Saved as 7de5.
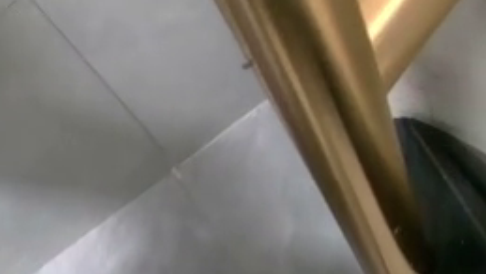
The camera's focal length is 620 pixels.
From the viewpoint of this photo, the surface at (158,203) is 0.870 meters away.
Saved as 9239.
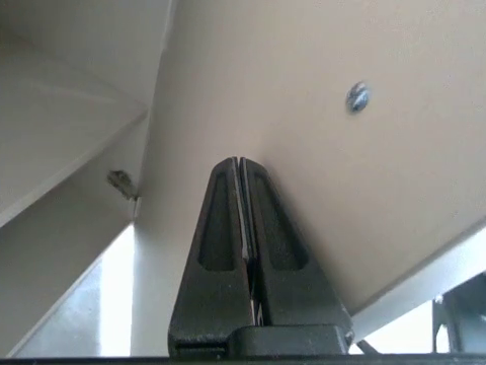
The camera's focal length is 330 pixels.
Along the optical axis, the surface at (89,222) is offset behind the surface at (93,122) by 0.159 meters.
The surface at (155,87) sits 0.420 meters from the camera.
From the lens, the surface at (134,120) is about 0.422 meters away.
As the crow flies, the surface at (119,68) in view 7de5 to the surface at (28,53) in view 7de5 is 0.114 meters.
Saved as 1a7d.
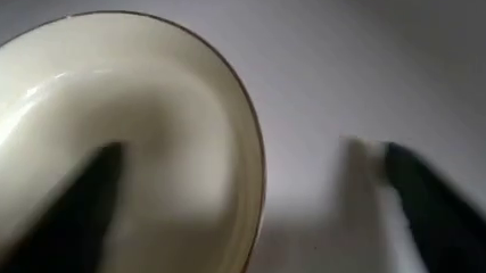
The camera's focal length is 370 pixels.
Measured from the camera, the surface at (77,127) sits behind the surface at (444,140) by 0.032 meters.
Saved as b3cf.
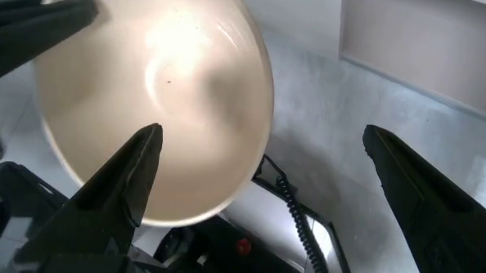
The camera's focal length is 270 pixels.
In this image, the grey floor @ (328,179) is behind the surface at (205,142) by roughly 0.513 meters.
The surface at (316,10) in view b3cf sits 0.440 meters from the camera.
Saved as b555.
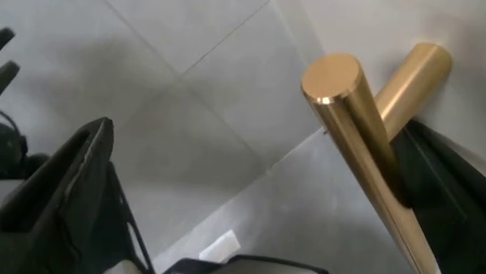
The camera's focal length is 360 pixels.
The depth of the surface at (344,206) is 0.765 meters.
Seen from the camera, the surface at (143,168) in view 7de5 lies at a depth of 0.856 meters.
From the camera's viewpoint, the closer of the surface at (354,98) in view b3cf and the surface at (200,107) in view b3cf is the surface at (200,107) in view b3cf.
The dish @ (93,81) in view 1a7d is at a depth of 0.176 meters.
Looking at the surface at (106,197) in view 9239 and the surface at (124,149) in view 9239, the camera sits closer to the surface at (124,149) in view 9239.
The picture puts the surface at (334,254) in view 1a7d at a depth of 0.131 meters.
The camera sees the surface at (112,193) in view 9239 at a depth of 0.557 meters.
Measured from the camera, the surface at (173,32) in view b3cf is 0.162 meters away.
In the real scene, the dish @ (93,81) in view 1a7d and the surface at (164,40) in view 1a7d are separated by 0.042 meters, point to point.
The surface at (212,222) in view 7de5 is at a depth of 0.828 meters.
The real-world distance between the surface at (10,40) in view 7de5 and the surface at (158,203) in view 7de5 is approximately 0.337 meters.
